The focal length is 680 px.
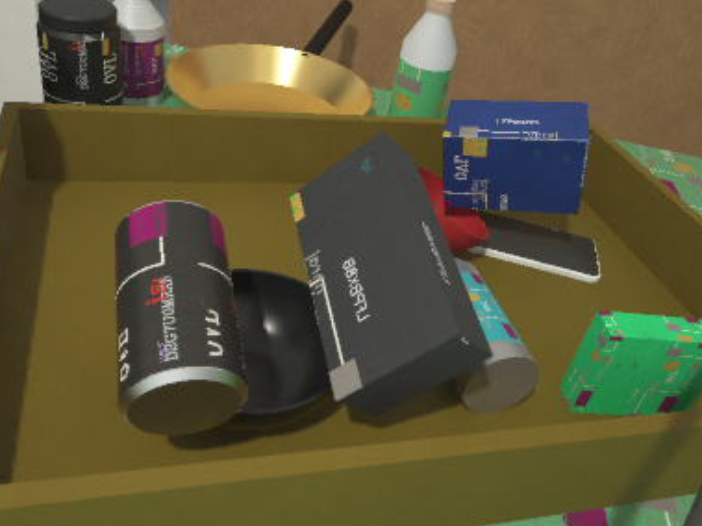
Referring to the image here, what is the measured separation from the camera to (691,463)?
435 mm

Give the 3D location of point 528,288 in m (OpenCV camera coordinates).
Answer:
(0.160, 0.022, 0.615)

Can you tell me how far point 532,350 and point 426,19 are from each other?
14.81 inches

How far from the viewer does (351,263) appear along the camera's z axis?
0.428 meters

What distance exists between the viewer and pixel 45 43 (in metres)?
0.629

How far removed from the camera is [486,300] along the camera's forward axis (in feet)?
1.630

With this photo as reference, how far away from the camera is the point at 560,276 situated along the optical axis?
0.637 meters

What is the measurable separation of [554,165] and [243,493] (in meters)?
0.383

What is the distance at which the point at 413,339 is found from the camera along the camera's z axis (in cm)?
37.6

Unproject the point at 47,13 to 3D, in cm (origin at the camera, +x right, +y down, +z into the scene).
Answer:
(-27.9, -22.9, 61.4)

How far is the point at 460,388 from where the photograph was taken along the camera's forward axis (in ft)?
1.538

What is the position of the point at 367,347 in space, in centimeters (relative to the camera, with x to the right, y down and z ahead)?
(1.0, 4.8, 39.3)

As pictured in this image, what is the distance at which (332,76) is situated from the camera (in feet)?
2.821

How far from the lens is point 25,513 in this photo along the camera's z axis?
300 millimetres

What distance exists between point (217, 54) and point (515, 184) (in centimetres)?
44.0
